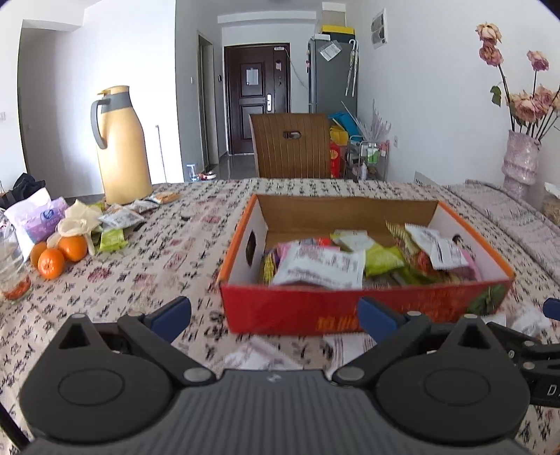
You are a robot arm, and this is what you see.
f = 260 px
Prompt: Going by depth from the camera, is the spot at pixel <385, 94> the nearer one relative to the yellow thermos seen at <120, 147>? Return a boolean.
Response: False

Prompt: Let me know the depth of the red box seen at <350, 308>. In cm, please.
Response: Approx. 21.9 centimeters.

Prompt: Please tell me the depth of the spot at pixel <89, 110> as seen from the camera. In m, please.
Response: Approx. 2.260 meters.

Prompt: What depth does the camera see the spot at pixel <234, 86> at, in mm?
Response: Approx. 4113 millimeters.

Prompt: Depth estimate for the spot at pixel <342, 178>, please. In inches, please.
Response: Approx. 77.8 inches.

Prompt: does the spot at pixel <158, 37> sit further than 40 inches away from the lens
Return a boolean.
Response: True

